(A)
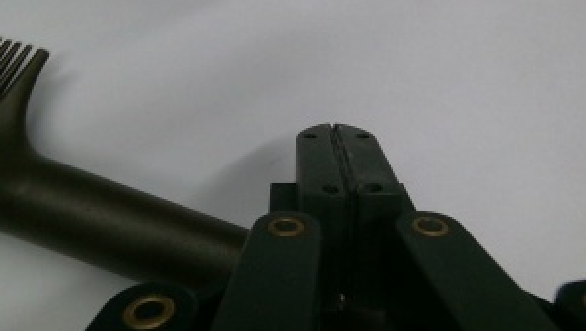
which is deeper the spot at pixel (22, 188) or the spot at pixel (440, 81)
spot at pixel (440, 81)
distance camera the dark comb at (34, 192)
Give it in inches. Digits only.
3.6
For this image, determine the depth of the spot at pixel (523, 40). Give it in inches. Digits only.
5.9
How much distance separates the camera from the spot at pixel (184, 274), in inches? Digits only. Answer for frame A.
3.3
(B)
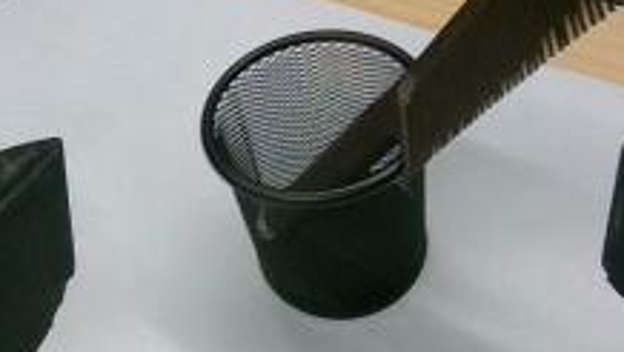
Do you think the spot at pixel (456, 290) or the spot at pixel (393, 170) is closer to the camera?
spot at pixel (393, 170)
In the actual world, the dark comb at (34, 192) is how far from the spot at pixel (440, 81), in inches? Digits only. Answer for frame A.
4.6
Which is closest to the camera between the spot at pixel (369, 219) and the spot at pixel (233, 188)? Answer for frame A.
spot at pixel (369, 219)
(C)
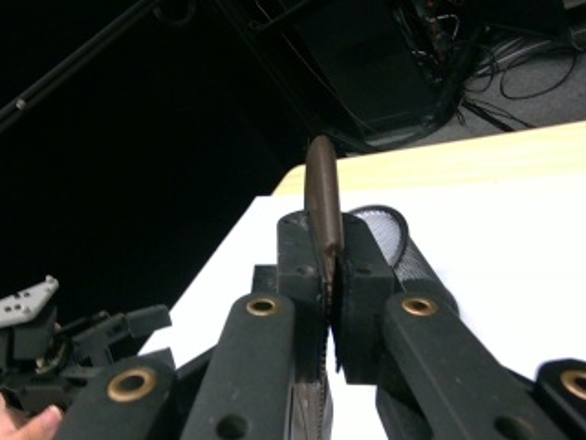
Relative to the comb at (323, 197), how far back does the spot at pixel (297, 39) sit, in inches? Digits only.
54.1
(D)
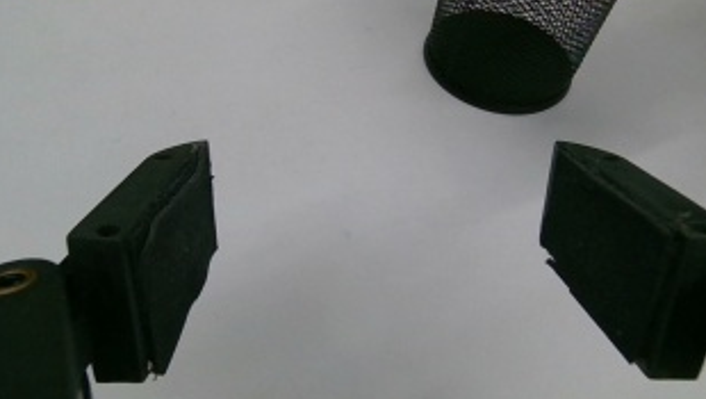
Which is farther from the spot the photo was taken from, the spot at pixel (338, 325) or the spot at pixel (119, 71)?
spot at pixel (119, 71)
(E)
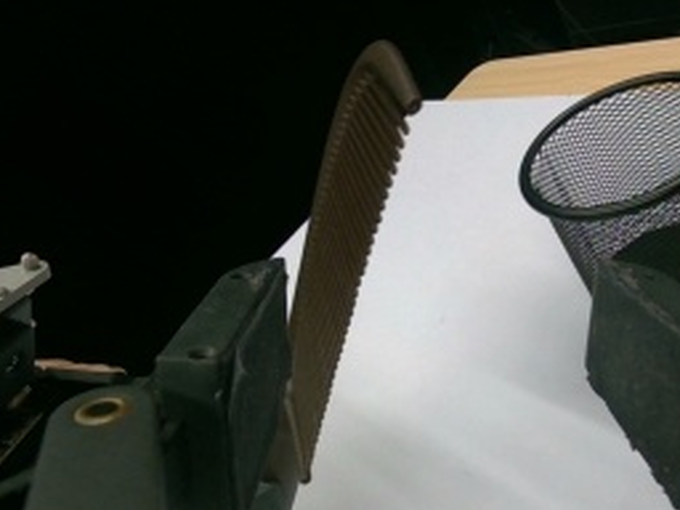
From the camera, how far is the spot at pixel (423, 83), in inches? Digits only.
61.8
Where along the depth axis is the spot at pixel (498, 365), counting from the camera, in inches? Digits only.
12.4
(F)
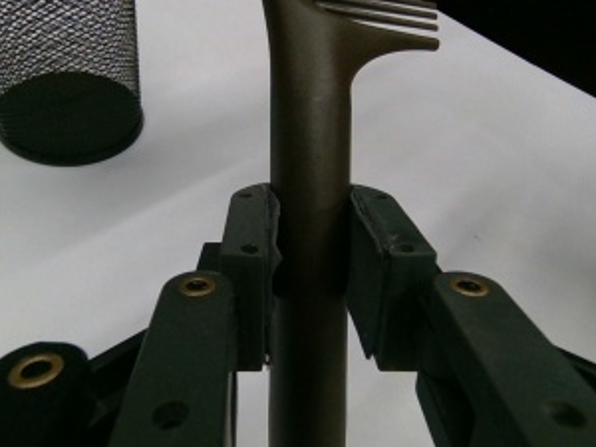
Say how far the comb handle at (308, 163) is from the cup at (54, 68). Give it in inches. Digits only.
6.5
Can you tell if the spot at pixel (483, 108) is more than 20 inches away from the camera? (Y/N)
N.
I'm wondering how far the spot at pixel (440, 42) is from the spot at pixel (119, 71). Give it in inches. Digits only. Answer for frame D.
6.5
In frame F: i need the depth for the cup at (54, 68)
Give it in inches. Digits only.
7.6
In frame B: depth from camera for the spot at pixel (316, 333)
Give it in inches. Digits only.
11.3
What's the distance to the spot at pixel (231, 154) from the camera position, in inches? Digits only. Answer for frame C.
60.3
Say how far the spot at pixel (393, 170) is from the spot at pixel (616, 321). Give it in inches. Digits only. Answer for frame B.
5.2
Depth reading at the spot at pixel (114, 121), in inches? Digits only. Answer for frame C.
47.6
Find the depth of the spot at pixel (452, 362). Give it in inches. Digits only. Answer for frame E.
13.3
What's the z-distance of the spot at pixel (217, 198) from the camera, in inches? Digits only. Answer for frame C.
58.7
